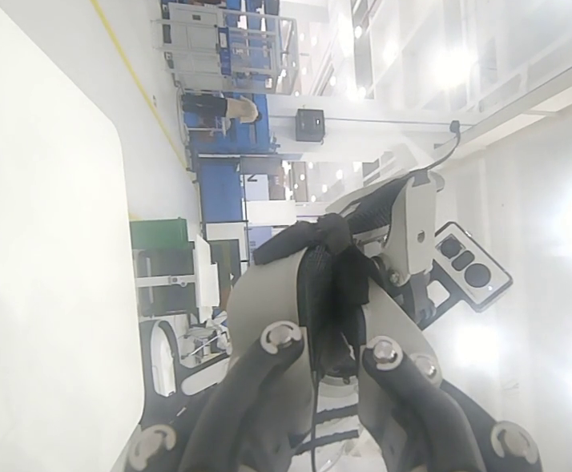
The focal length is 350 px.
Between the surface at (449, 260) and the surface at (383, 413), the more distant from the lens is the surface at (449, 260).
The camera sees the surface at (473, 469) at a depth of 56 mm.
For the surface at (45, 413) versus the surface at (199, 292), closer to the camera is the surface at (45, 413).
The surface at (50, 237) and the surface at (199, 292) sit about 1901 mm from each other.
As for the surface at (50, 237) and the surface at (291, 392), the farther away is the surface at (50, 237).
